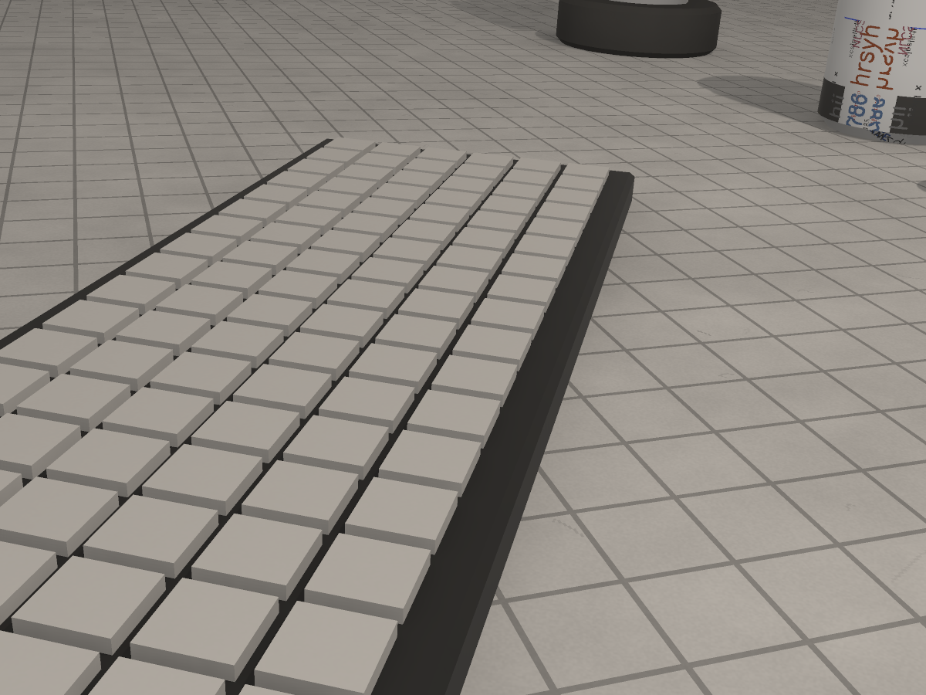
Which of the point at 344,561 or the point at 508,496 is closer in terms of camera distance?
the point at 344,561

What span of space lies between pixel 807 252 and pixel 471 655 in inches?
10.20

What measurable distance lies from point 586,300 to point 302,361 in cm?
9.1

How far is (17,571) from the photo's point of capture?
166 mm

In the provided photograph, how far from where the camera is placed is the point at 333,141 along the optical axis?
0.428 m

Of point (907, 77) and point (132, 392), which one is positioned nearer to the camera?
point (132, 392)

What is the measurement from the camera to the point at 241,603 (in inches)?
6.36

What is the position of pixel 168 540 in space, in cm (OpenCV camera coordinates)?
(-4.8, 3.2, 17.5)

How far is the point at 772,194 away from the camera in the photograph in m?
0.454

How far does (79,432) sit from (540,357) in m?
0.106

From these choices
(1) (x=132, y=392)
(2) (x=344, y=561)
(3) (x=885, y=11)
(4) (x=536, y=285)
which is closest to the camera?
(2) (x=344, y=561)

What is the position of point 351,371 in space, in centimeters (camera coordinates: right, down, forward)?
(-2.5, 0.5, 23.7)

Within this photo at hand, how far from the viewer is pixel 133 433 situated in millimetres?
210

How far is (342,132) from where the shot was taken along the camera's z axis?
516mm

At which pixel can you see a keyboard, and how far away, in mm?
(296, 428), 218 mm

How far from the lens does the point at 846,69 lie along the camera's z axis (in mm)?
561

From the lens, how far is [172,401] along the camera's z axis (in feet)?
0.719

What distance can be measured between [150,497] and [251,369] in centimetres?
5.6
